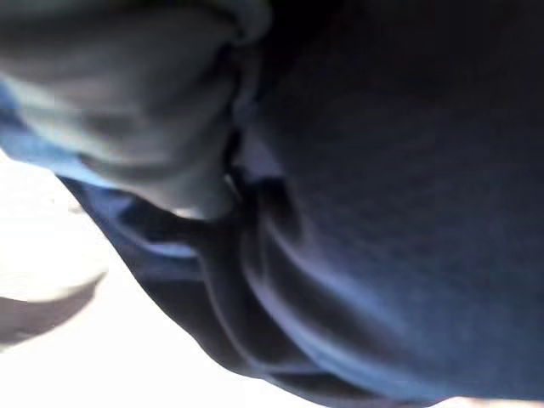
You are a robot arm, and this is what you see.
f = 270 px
How far does the point at (321,103) lie from the point of view of this shot?
Approximately 6.6 cm

What's the distance from my viewpoint to the point at (460,331)?
Approximately 6.9 cm

how far away is the point at (368,233) from the camera in this shot
Approximately 6.5 cm

From the camera, how far is the point at (382,161)?
Approximately 6.0 cm

Give me the range from the camera to the point at (284,108).
Approximately 7.2 cm

What depth does the camera see the point at (388,89) at?
Approximately 5.9 cm

what depth is the point at (356,127) at
Approximately 6.2 cm

In the actual world, the point at (382,161) is how far from the point at (388,89)?
Approximately 1.5 cm

